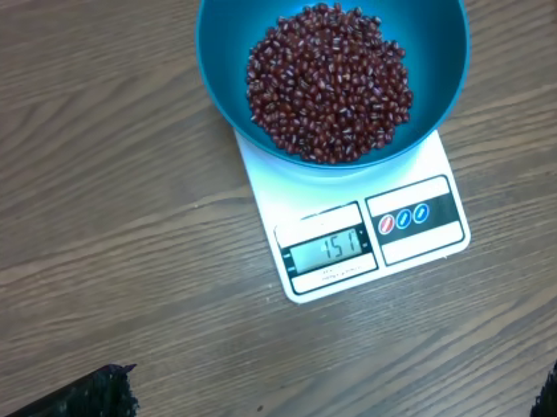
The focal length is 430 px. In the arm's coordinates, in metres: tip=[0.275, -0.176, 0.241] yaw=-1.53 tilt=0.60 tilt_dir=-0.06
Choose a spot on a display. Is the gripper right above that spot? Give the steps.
Display: at (334, 246)
Spot straight below the gripper: (319, 326)
Offset right in the picture: about 0.011 m
Offset up in the picture: about 0.062 m
Picture right, in the arm's axes = (cos(yaw), sin(yaw)) = (cos(-1.53), sin(-1.53)) = (0.041, -0.999)
Picture up, in the arm's axes = (-sin(yaw), cos(yaw)) = (0.999, 0.041)
Move = offset right * picture right + offset up * picture up = 0.011 * (0.041, -0.999) + 0.062 * (0.999, 0.041) = (0.062, -0.008) m
Target = tip + move = (0.275, -0.176) + (0.062, -0.008) = (0.337, -0.184) m
Distance to move = sqrt(0.062^2 + (-0.008)^2) = 0.063 m
Lined up (within 0.02 m)? 0.063 >= 0.02, so no
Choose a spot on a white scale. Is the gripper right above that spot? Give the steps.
White scale: at (364, 223)
Spot straight below the gripper: (319, 326)
Offset right in the picture: about 0.033 m
Offset up in the picture: about 0.081 m
Picture right, in the arm's axes = (cos(yaw), sin(yaw)) = (cos(-1.53), sin(-1.53)) = (0.041, -0.999)
Picture up, in the arm's axes = (-sin(yaw), cos(yaw)) = (0.999, 0.041)
Move = offset right * picture right + offset up * picture up = 0.033 * (0.041, -0.999) + 0.081 * (0.999, 0.041) = (0.082, -0.030) m
Target = tip + move = (0.275, -0.176) + (0.082, -0.030) = (0.357, -0.206) m
Distance to move = sqrt(0.082^2 + (-0.030)^2) = 0.087 m
Lined up (within 0.02 m)? 0.087 >= 0.02, so no
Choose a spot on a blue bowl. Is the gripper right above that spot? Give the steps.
Blue bowl: at (426, 24)
Spot straight below the gripper: (319, 326)
Offset right in the picture: about 0.072 m
Offset up in the picture: about 0.216 m
Picture right, in the arm's axes = (cos(yaw), sin(yaw)) = (cos(-1.53), sin(-1.53)) = (0.041, -0.999)
Picture up, in the arm's axes = (-sin(yaw), cos(yaw)) = (0.999, 0.041)
Move = offset right * picture right + offset up * picture up = 0.072 * (0.041, -0.999) + 0.216 * (0.999, 0.041) = (0.219, -0.063) m
Target = tip + move = (0.275, -0.176) + (0.219, -0.063) = (0.494, -0.239) m
Distance to move = sqrt(0.219^2 + (-0.063)^2) = 0.228 m
Lined up (within 0.02 m)? 0.228 >= 0.02, so no
